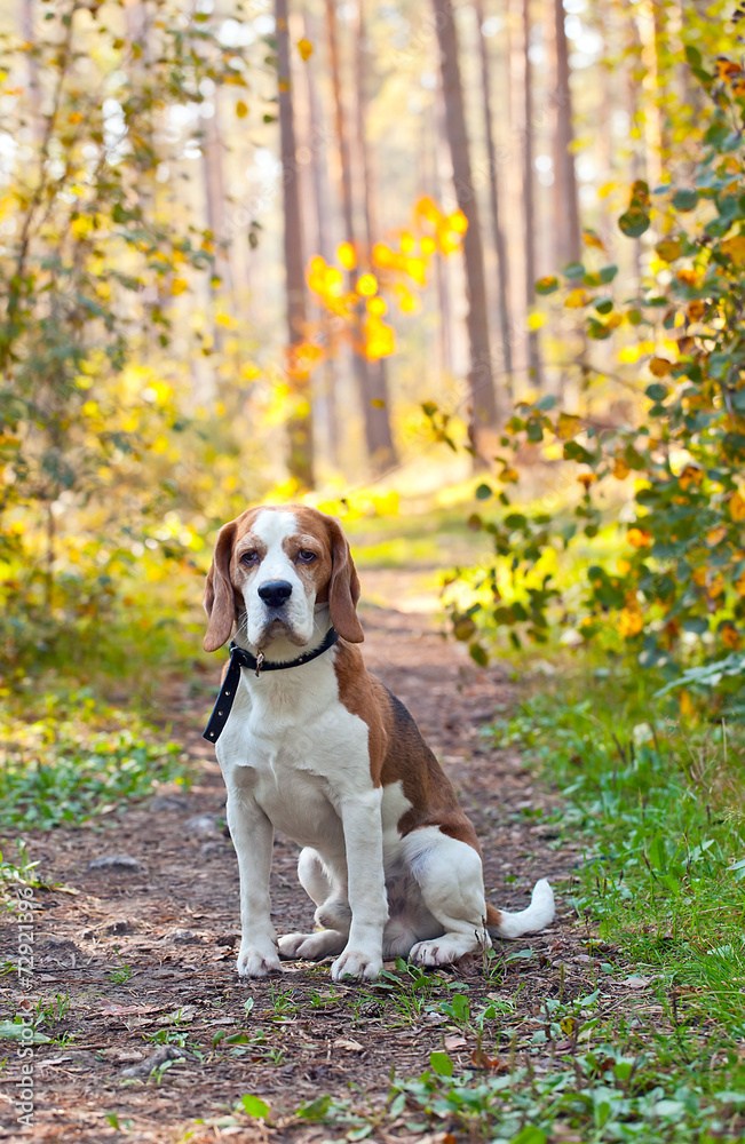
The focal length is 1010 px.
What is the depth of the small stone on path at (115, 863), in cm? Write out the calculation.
Endpoints: (88, 864), (143, 869)
Real size: about 25.2 cm
Size in the image = sqrt((143 - 88)^2 + (869 - 864)^2) = 55 px
Depth = focal length * real size / size in the image = 1010 * 25.2 / 55 = 462.8 cm
